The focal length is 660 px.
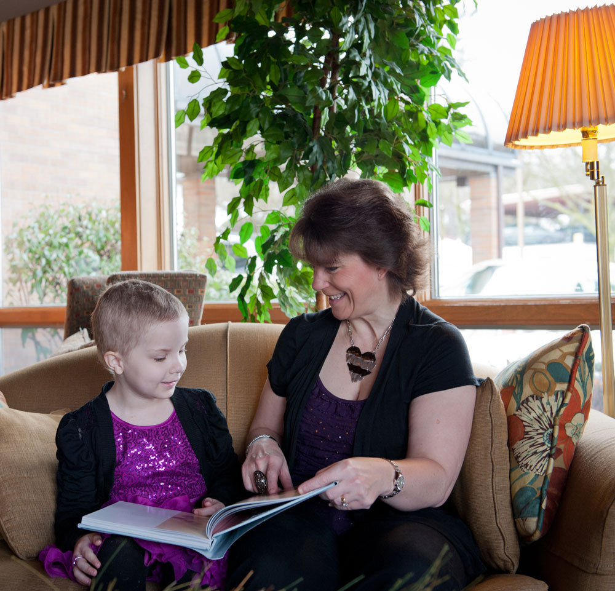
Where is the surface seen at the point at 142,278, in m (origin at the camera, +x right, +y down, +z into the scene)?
(-0.60, -0.06, 2.40)

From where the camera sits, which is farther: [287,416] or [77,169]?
[77,169]

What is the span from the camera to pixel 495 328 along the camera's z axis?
265 cm

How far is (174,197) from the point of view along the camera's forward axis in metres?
3.70

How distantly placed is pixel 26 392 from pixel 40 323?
2.36 m

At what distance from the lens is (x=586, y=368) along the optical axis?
1.39m

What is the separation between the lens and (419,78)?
6.81ft

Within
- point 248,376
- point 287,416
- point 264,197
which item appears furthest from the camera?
point 264,197

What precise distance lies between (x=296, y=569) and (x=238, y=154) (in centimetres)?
139

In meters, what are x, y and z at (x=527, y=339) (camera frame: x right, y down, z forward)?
(0.88, 0.17, 2.62)

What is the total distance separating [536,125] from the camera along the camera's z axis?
1665 millimetres

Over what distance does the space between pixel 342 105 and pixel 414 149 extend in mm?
275

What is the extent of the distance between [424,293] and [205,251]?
134 cm

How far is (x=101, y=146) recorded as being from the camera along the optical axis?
411 cm

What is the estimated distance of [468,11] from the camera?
2703mm

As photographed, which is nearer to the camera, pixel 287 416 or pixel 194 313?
pixel 287 416

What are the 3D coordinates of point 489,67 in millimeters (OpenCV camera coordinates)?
(744, -928, 2689)

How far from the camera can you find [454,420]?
1.37 meters

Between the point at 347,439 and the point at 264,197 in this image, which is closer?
the point at 347,439

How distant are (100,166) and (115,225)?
1.30 ft

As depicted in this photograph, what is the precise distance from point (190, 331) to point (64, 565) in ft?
2.64

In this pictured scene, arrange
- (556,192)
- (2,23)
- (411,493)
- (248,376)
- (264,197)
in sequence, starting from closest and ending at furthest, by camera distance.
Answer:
(411,493) → (248,376) → (264,197) → (556,192) → (2,23)

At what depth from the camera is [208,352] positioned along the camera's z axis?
75.0 inches
